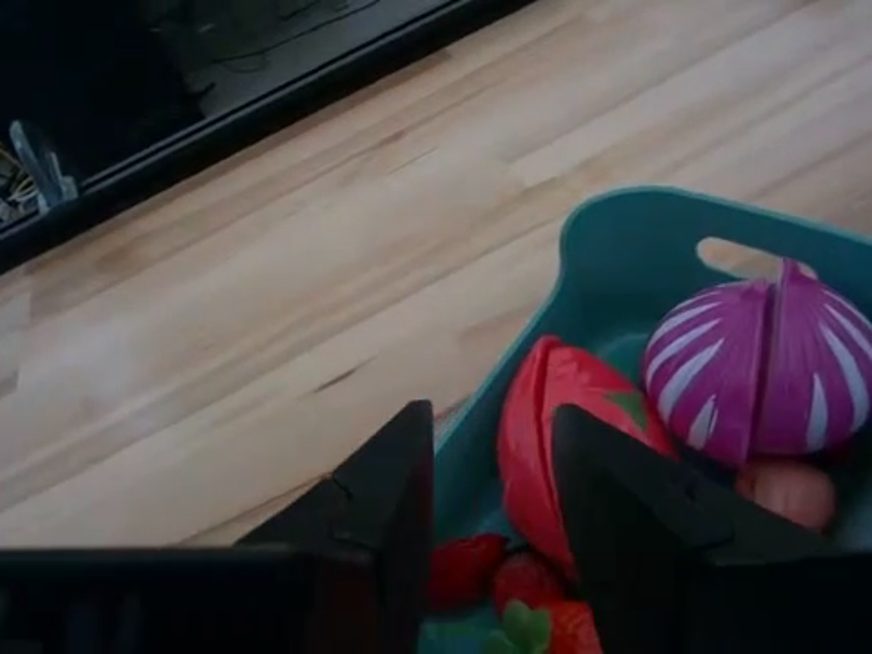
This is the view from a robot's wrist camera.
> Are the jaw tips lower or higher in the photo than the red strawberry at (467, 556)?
higher
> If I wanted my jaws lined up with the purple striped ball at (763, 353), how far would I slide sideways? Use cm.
6.7 right
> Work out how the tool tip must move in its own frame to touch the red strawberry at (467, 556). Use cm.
0.2 left / 5.6 down / 3.3 forward
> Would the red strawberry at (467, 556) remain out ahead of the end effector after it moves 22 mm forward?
yes
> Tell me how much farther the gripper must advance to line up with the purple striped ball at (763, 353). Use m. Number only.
0.033
